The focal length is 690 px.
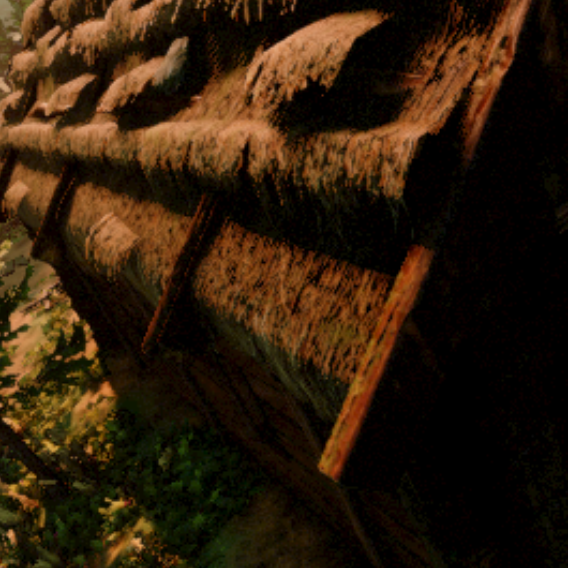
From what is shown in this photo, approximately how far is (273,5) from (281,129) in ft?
3.82

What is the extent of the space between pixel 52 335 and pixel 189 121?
43.0ft

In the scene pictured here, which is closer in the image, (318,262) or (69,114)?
(318,262)

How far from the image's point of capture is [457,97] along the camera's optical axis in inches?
101

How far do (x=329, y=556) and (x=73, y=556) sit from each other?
4732 millimetres

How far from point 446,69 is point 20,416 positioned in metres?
13.8

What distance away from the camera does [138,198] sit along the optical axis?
5836 mm

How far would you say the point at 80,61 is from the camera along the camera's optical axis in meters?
8.69

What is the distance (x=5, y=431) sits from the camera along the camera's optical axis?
10.8 metres

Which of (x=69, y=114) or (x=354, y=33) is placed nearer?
(x=354, y=33)

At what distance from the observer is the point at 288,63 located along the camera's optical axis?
342 centimetres

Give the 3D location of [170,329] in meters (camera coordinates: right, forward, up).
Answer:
(-0.63, 4.25, -0.29)

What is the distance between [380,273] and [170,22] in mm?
3821

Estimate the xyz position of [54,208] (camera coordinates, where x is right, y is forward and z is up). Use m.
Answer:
(-2.27, 7.81, 0.71)

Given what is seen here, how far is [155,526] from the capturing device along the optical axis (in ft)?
29.9

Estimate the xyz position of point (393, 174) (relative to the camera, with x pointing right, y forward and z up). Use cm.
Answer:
(42, 259, 40)

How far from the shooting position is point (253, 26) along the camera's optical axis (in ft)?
15.2

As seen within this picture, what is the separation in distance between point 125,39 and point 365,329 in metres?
5.14

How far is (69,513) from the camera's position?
1096 cm

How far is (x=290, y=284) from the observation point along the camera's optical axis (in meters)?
3.37
